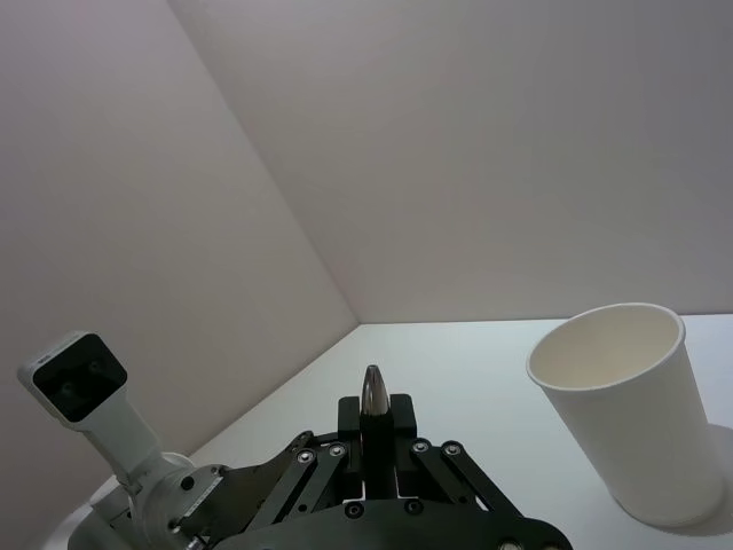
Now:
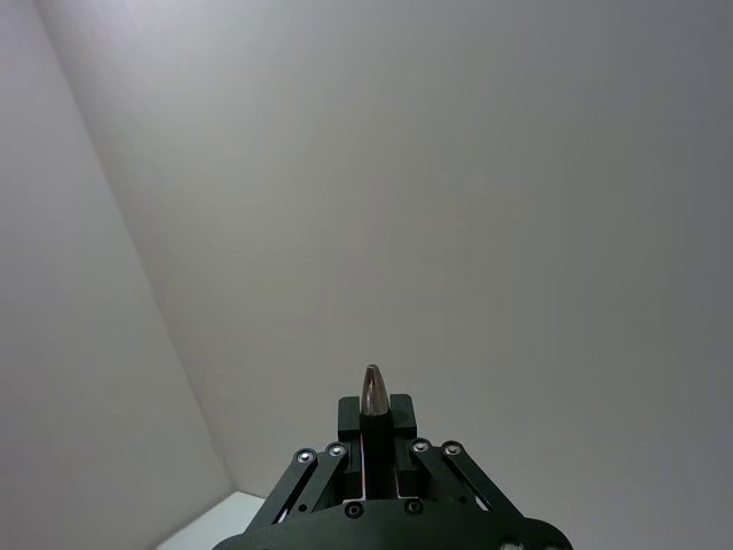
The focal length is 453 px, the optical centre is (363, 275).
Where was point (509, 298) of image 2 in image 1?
[630, 27]
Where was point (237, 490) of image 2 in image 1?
[361, 324]
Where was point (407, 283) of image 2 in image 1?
[518, 50]
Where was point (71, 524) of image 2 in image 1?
[238, 347]
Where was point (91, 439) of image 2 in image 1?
[237, 282]
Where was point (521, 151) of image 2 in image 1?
out of view
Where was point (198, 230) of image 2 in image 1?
[297, 71]
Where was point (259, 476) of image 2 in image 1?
[380, 301]
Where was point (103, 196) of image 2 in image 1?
[199, 67]
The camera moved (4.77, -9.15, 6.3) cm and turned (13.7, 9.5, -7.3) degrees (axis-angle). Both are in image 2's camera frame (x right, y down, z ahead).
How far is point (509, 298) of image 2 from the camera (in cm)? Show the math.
Same point in image 1: (630, 27)
Lens distortion: small
Corrected for the turn = (630, 27) rotated by (-13.7, -9.5, 7.3) degrees = (538, 191)
Shift in y = 191 - 298 = -107 px
Pixels from centre = 191 - 275 = -84 px
Depth = (focal length × move down - pixels from centre × move ahead) / shift = (453 × (-9.15) - (-84) × 6.3) / (-107) = (-4144.95 - (-529.2)) / (-107) = -3615.75 / (-107) = 33.8 cm
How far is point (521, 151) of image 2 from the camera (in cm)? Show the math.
Same point in image 1: out of view, so can't triangulate
Estimated depth ≈ 28.9 cm
